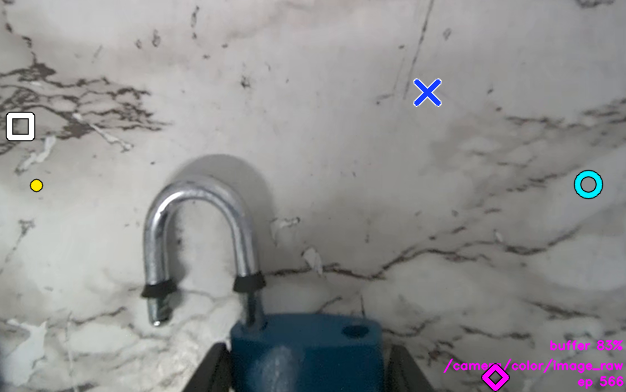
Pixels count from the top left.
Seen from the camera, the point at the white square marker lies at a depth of 11 cm.
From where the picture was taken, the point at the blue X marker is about 9 cm away.
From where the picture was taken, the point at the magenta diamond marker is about 10 cm away.
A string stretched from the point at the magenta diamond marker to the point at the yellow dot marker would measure 13 cm.
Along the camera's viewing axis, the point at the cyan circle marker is 9 cm out.
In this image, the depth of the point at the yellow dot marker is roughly 11 cm.
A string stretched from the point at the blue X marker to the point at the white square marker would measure 11 cm.
